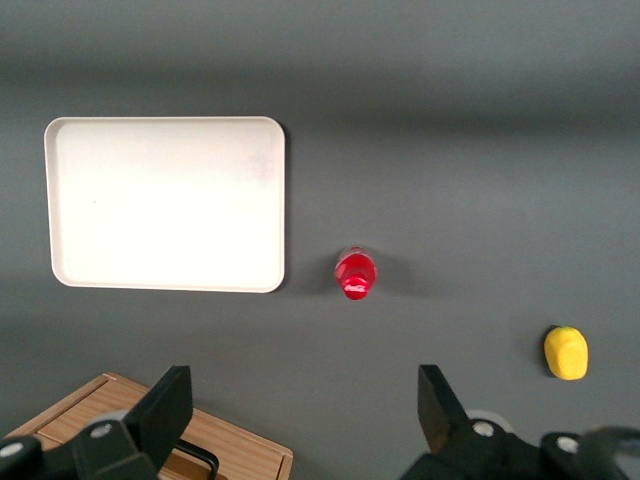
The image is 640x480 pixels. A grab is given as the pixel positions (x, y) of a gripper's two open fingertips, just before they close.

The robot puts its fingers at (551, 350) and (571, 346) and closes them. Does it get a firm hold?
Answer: No

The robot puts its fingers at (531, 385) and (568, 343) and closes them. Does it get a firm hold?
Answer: No

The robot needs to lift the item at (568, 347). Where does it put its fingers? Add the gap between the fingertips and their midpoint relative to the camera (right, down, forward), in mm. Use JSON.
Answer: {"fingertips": [[534, 354], [589, 342]], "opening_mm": 82, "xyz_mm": [357, 163, 576]}

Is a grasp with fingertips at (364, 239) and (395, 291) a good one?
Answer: No

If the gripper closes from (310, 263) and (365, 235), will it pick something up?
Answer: No

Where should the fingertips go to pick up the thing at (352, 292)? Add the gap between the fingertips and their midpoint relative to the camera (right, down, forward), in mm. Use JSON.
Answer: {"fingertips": [[340, 255], [373, 304]], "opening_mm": 69, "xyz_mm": [37, 46, 440]}

